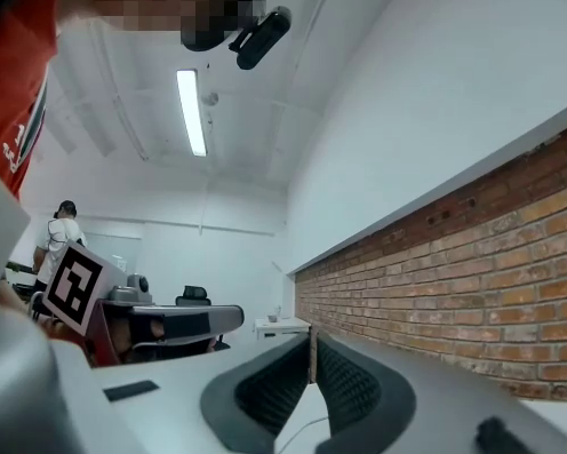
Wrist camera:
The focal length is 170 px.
Give me the range from the camera to the spot at [281, 263]. Use meters. Digits only. 2.90
The spot at [460, 184] or the spot at [234, 111]: which one is nearer the camera? spot at [460, 184]
What's the distance from my viewpoint to the spot at [384, 249] (meters)? Digits only. 0.87
Depth ordering question: the spot at [280, 130] in front of the spot at [332, 301] relative to the camera? no
How far from the camera would you say the spot at [402, 267] is (meters)? Digits only. 0.71
